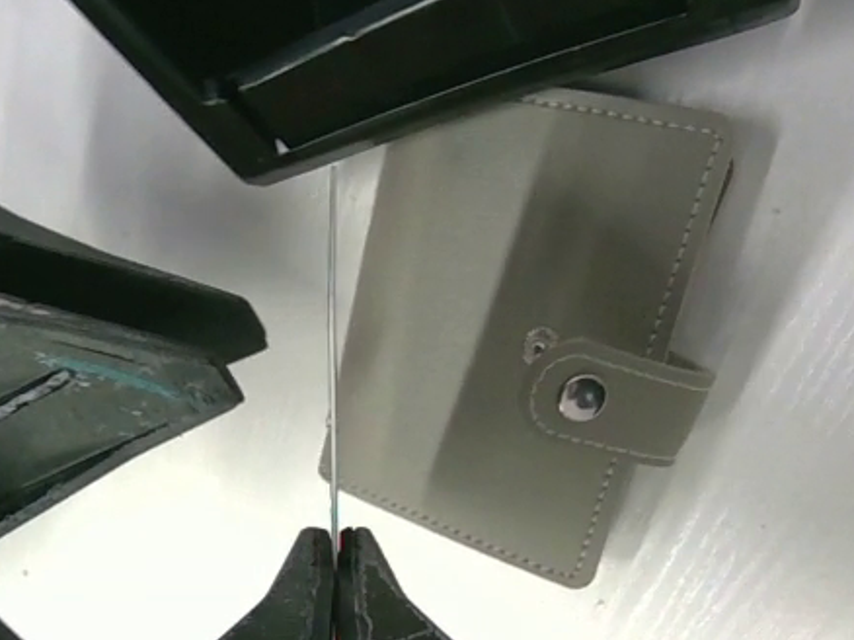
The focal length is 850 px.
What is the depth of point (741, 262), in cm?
17.2
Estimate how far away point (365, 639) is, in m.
0.09
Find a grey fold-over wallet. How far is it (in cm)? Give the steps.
Pixel: (523, 299)
Edges: (486, 551), (586, 92)
Span in pixels = sqrt((586 - 486)^2 + (551 - 92)^2) = 470 px
Actual span: about 10.3 cm
Distance = focal length * actual span / span in pixels = 850 * 10.3 / 470 = 18.6 cm
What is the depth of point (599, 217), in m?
0.17
